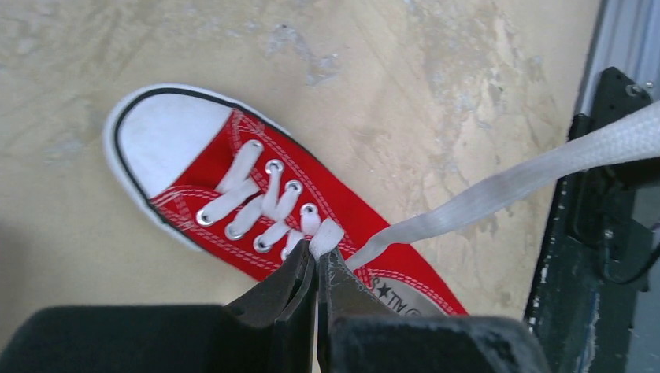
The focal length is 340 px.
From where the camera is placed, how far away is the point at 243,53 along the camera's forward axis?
243 millimetres

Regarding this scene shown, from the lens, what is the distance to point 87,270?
0.193 meters

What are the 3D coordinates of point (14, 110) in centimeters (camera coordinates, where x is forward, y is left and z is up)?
(19.5, 17.9, 4.3)

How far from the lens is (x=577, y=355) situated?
28.6 cm

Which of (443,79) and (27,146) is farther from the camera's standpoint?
(443,79)

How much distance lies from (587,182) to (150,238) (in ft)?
1.228

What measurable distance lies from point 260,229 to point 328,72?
141 mm

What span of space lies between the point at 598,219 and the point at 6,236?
449mm

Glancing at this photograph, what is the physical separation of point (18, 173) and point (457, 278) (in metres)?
0.297

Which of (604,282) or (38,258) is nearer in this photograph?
(38,258)

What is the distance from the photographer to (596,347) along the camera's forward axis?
0.958ft

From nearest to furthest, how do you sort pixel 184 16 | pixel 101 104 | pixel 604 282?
pixel 101 104 < pixel 184 16 < pixel 604 282

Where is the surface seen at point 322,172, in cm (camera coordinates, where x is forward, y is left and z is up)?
(20.6, 0.4, 0.8)

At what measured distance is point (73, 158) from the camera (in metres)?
0.200

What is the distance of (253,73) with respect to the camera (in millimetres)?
243

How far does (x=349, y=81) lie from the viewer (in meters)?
0.266

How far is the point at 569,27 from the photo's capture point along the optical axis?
364mm

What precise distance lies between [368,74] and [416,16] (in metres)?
0.079

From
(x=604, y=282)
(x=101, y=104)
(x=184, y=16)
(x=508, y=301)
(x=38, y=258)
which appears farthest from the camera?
(x=604, y=282)

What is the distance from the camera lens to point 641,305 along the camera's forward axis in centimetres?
31.7

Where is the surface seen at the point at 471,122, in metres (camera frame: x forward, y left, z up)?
(0.298, -0.126, 0.057)

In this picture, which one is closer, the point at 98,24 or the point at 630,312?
the point at 98,24

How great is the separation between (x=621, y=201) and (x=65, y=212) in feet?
1.501
